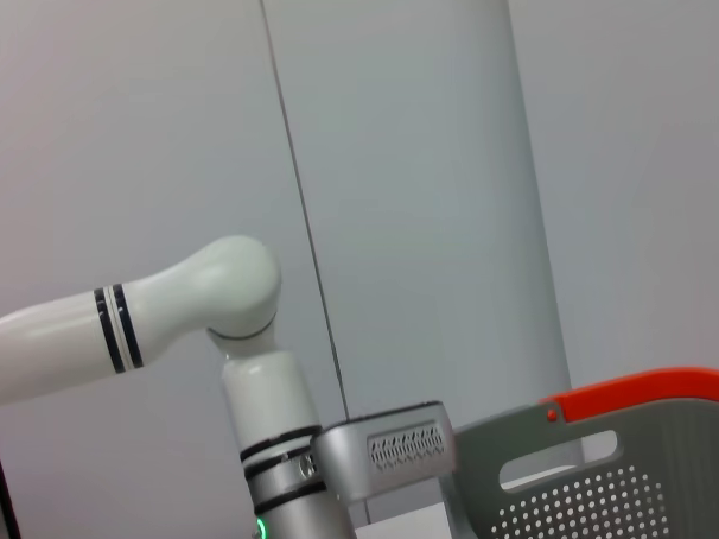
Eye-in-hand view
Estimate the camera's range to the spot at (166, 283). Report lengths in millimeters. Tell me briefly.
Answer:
472 mm.
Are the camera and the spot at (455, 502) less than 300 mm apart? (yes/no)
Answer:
No.
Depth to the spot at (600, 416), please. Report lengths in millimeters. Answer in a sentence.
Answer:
The depth is 602 mm.
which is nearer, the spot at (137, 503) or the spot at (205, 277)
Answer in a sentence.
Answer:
That's the spot at (205, 277).
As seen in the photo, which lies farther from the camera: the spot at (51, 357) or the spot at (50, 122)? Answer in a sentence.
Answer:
It would be the spot at (50, 122).
